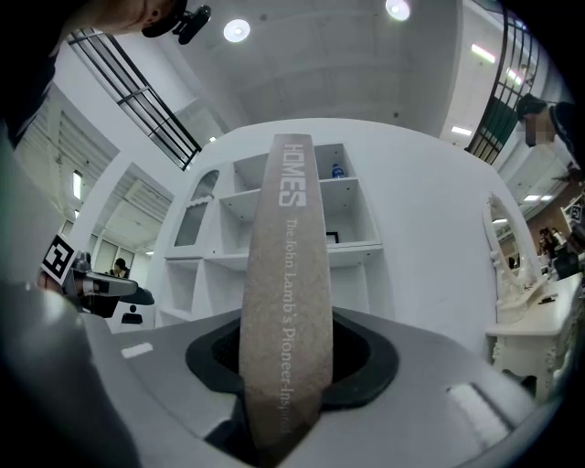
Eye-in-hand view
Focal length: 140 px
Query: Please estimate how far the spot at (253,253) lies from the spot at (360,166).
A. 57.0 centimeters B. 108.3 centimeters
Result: B.
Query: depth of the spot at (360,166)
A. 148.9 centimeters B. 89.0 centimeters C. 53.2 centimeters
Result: B.
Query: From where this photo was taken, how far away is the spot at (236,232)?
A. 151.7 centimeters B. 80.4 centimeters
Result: B.
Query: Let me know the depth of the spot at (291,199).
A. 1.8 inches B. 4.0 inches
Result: B.
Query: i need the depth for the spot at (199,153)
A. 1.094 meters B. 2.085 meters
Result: B.
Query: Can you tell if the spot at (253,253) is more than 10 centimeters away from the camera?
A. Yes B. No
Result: B.
